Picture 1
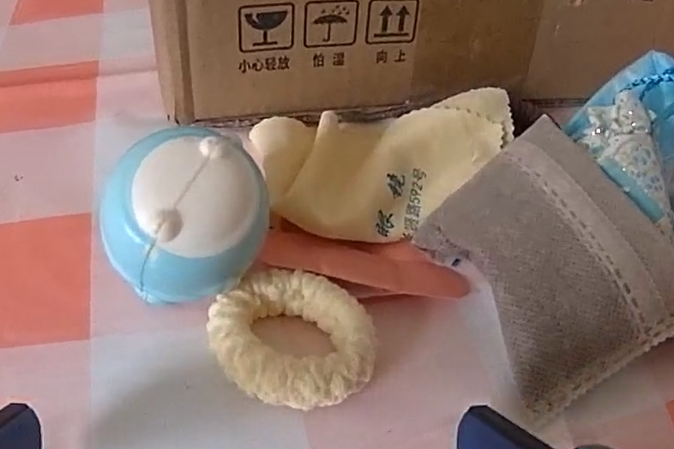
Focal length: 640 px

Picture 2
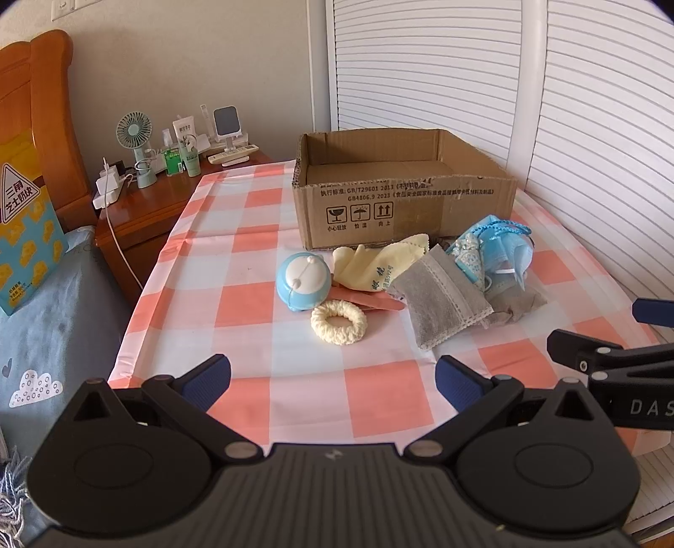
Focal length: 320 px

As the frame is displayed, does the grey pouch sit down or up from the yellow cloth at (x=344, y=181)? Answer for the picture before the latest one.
down

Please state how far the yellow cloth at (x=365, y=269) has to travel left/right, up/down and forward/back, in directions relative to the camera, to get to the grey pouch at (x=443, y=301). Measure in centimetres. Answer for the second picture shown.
right 5.7 / down 2.8 / back 5.2

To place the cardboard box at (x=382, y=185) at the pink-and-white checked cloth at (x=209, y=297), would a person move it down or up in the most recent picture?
down

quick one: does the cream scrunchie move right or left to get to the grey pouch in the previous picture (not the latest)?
right

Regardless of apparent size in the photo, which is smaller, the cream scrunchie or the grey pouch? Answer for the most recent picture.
cream scrunchie

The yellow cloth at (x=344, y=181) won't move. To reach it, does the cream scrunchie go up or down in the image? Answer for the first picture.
up

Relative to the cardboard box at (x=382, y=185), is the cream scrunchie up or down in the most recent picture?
down

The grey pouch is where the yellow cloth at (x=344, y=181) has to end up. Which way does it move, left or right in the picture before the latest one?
right

